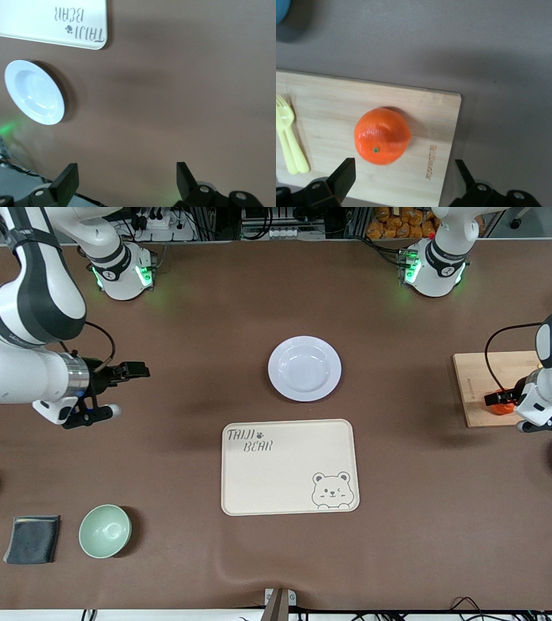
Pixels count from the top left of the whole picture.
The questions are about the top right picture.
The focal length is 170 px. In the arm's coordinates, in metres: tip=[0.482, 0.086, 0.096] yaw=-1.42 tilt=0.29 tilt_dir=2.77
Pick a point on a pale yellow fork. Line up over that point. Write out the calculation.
Pale yellow fork: pixel (289, 138)
Going straight down, the gripper lands at: (417, 126)
Offset right in the picture ≈ -0.217 m
Offset up in the picture ≈ -0.028 m
Picture right, in the arm's axes = (cos(yaw), sin(yaw)) = (cos(-1.42), sin(-1.42)) = (0.150, -0.989)
Picture up, in the arm's axes = (-sin(yaw), cos(yaw)) = (0.989, 0.150)
Move = offset right × picture right + offset up × picture up = -0.217 × (0.150, -0.989) + (-0.028) × (0.989, 0.150) = (-0.060, 0.210) m
New position = tip + move = (0.482, 0.086) + (-0.060, 0.210) = (0.422, 0.296) m
Length of the move = √((-0.060)² + 0.210²) = 0.218 m
Lined up before moving (within 0.02 m)? 0.218 ≥ 0.02, so no
